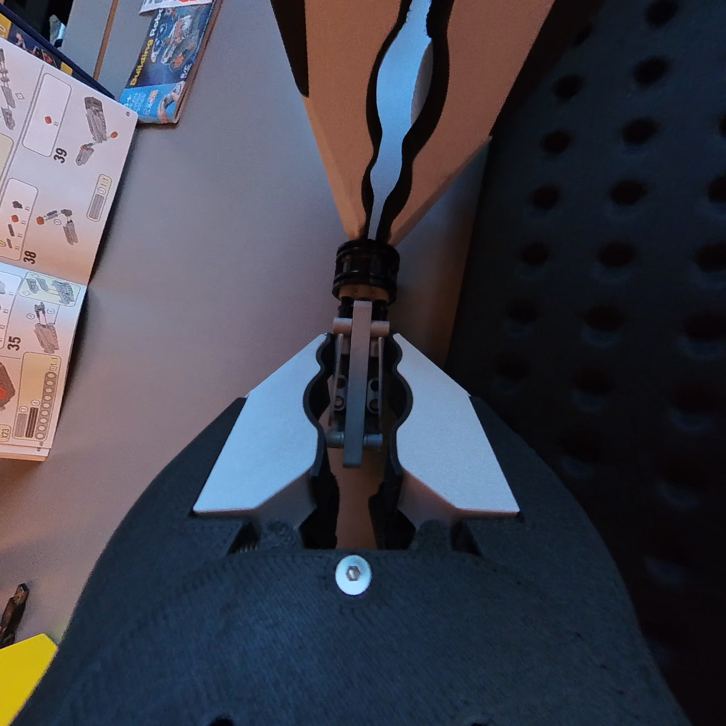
> which one is more distant the dark perforated panel at <608, 275> or the grey table at <216, 275>
I'd go with the grey table.
> what depth is the printed box at <169, 59> at
I'd estimate 29.9 centimeters.
> Quick one: depth of the black wheel hub at <365, 271>?
I'd say 13.1 centimeters.
> Depth to the open instruction booklet at <51, 236>, please.
About 28.7 centimeters from the camera.
> What's the 3D distance the printed box at <169, 59> to the dark perforated panel at <608, 275>?
Somewhere around 43.0 centimeters.
> Check if point <274, 115> is closer to camera than point <546, 176>.
no
> From the camera's point of view, which is nearer: point <326, 189> or point <168, 477>?
Point <168, 477>, by the look of it.
> How far is point <477, 184> from me, looking through this camera?
I'd say 14.6 centimeters.
